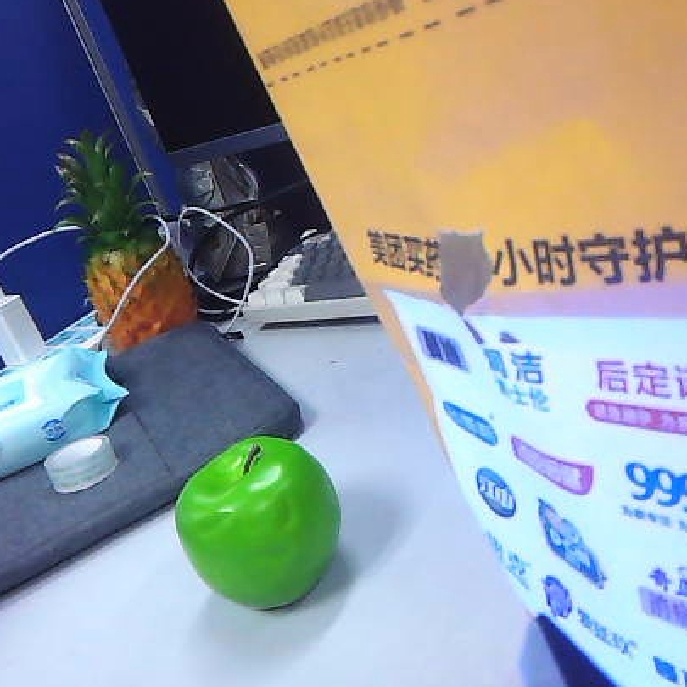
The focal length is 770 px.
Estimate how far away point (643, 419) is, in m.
0.126
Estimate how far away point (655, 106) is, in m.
0.098
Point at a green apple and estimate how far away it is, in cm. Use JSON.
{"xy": [260, 509], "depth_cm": 36.0}
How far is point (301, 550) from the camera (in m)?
0.363
